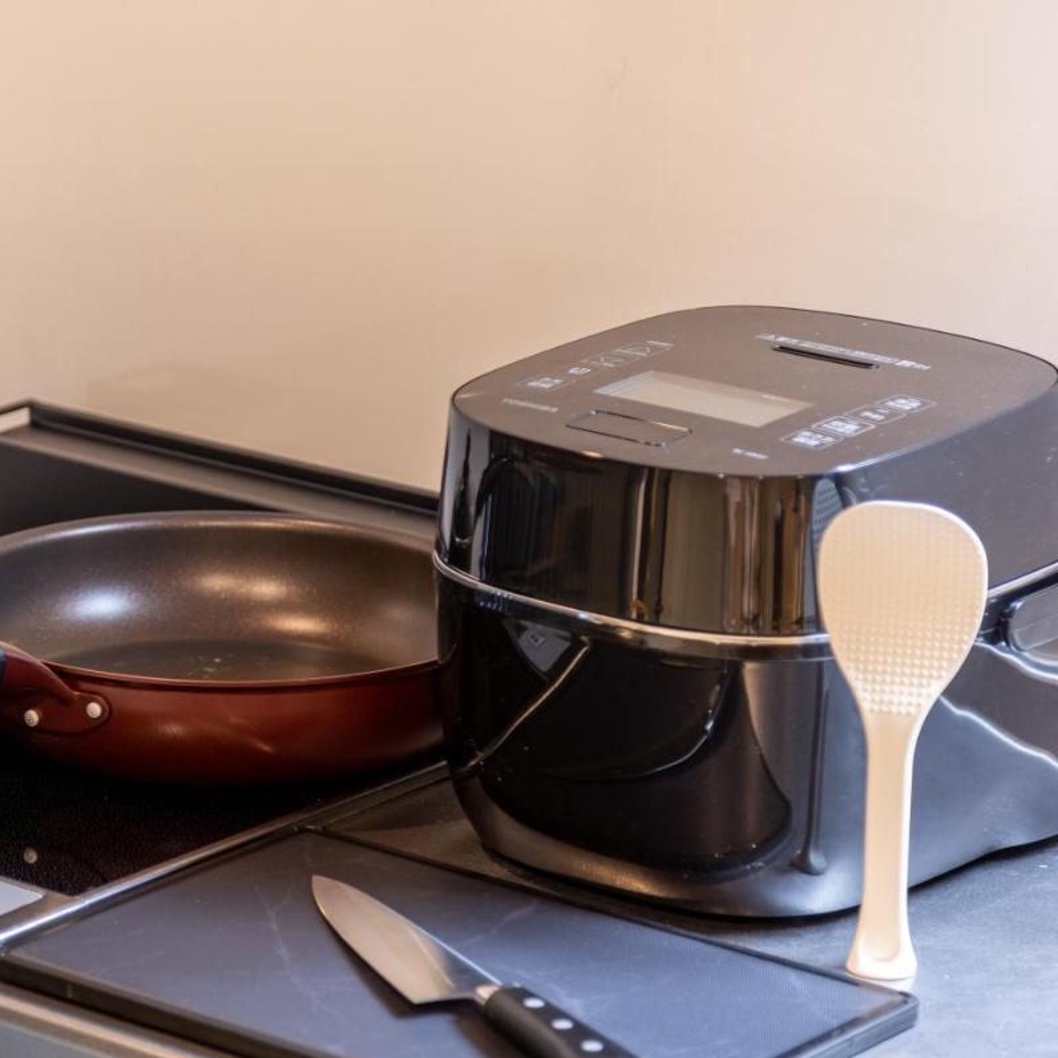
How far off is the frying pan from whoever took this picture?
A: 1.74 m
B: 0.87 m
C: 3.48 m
A
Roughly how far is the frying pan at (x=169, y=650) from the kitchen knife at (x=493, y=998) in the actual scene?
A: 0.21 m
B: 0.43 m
B
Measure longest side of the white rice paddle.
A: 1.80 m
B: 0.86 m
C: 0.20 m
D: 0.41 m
C
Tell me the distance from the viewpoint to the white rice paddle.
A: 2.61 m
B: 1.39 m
B
